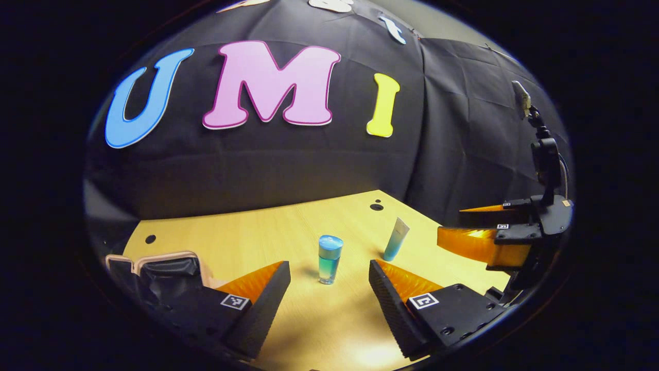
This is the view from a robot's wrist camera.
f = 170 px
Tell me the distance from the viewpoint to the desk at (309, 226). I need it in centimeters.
50.0 centimeters.
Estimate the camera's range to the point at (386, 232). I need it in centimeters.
49.6 centimeters.
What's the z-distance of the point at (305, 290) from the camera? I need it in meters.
0.283 meters.
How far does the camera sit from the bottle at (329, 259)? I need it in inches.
10.0 inches.
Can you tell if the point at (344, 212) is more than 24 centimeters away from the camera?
Yep.
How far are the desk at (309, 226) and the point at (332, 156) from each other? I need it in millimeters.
270 millimeters.
